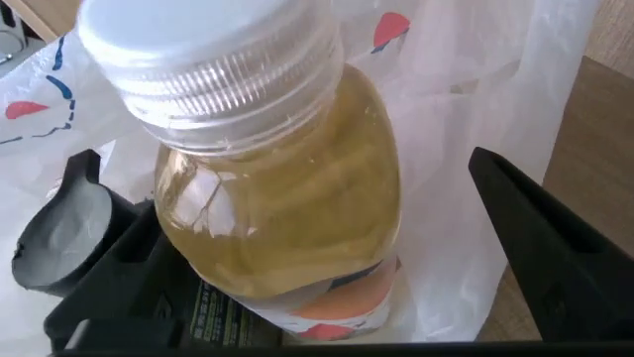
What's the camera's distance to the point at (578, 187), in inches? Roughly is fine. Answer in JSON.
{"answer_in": 8}
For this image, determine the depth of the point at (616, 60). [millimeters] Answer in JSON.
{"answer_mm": 229}
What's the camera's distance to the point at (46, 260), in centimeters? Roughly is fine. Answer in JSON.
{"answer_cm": 9}
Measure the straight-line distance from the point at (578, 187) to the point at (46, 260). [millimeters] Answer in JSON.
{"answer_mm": 256}
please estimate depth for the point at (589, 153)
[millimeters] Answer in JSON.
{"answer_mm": 207}
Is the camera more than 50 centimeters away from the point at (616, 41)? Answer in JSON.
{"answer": false}
